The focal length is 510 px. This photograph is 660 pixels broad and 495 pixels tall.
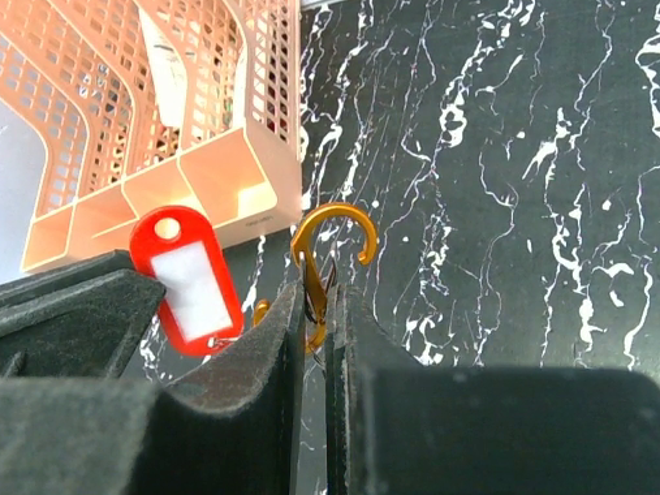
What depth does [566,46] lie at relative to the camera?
16.07 inches

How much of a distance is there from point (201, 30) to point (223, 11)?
6.2 centimetres

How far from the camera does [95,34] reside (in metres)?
0.544

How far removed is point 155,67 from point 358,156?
0.271 m

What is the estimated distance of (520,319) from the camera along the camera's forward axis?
0.359 meters

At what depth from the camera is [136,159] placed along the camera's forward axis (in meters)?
0.548

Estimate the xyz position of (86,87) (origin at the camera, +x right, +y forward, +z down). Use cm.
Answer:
(-29.3, 61.9, -19.2)

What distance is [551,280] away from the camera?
0.356 meters

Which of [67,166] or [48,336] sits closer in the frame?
[48,336]

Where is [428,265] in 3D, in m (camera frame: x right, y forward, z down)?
(0.080, 0.412, 0.014)

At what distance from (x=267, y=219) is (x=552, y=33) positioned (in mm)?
301

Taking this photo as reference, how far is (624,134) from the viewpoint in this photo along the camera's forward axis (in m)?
0.361

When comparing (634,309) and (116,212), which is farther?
(116,212)

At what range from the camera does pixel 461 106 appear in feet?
1.458

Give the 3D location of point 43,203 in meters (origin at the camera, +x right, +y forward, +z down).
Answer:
(-0.335, 0.607, -0.051)

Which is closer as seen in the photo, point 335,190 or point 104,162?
point 335,190

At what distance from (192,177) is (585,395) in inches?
19.56

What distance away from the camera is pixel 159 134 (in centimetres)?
58.4

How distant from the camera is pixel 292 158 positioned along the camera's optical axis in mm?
514

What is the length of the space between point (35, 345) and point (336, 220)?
1.183 ft

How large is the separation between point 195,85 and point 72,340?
0.461 m

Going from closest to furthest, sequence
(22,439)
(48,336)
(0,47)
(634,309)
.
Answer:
1. (22,439)
2. (48,336)
3. (634,309)
4. (0,47)

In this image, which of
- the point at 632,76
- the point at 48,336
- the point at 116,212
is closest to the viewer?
the point at 48,336
